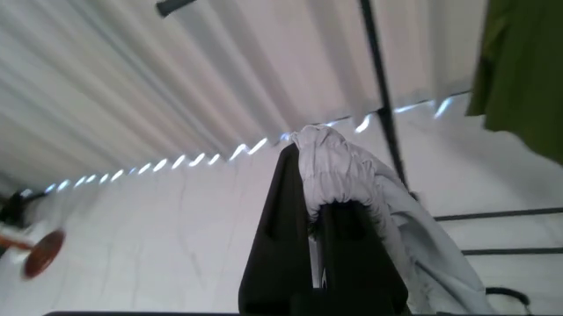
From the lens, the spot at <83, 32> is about 1.37 m away.
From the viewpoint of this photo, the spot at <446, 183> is 1.24 m away.
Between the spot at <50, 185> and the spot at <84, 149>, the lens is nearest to the spot at <84, 149>.
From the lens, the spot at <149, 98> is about 1.64 m away.
